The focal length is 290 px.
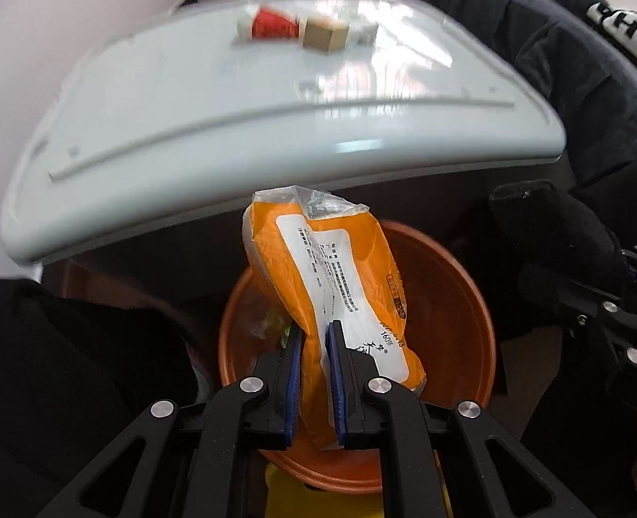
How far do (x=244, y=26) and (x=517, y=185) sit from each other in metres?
0.322

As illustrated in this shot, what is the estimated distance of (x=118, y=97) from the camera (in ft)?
0.702

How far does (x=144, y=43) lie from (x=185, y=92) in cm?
21.8

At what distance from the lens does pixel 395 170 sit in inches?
7.69

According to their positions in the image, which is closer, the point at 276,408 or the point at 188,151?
the point at 276,408

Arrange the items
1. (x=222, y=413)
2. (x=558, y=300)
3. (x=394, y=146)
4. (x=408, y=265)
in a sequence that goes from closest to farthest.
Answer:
(x=222, y=413) < (x=558, y=300) < (x=394, y=146) < (x=408, y=265)

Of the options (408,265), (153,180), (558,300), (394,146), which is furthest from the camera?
(408,265)

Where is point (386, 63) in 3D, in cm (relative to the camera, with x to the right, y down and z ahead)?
(7.2, -20.7, 25.0)

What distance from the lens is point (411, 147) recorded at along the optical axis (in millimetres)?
191

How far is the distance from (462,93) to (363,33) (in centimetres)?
13.6

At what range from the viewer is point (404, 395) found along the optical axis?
0.071 metres

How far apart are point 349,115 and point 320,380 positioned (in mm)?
186

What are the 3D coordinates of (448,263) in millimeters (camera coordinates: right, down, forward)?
(120, 4, 249)

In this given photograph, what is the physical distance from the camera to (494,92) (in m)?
0.251

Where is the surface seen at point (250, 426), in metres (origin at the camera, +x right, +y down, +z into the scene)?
(-0.018, 0.044, 0.065)

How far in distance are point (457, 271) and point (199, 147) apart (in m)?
0.239

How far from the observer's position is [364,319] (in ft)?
0.463

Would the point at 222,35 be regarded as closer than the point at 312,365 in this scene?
No

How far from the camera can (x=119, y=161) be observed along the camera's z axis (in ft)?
0.575

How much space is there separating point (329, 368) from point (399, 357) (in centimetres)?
4.9

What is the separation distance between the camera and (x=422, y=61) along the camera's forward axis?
0.864ft

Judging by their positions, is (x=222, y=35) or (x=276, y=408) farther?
(x=222, y=35)

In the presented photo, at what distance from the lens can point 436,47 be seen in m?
0.292
